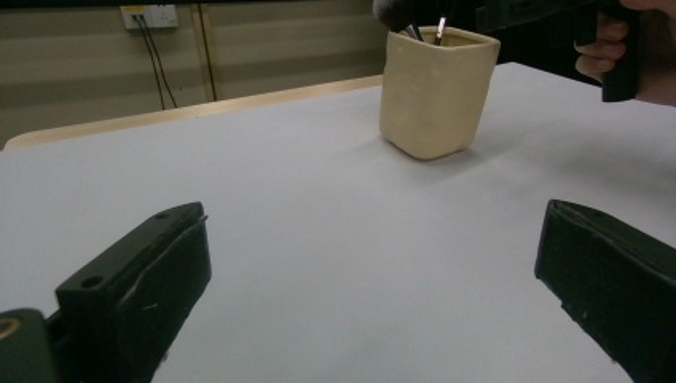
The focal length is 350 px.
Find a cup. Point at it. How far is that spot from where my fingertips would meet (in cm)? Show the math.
Where the fingertips would meet: pixel (367, 215), depth ≈ 11.4 cm
Cup: pixel (437, 75), depth ≈ 28.8 cm
Forward = object depth - fingertip depth = 28.8 - 11.4 = 17.4 cm
Right of the fingertips ≈ 7.3 cm
Down from the fingertips ≈ -10.5 cm
Straight-line distance = √(forward² + right² + down²) = √(17.4² + 7.3² + (-10.5)²) = 21.6 cm
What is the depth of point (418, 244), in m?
0.245
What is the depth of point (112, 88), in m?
1.252
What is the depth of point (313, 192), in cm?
29.3
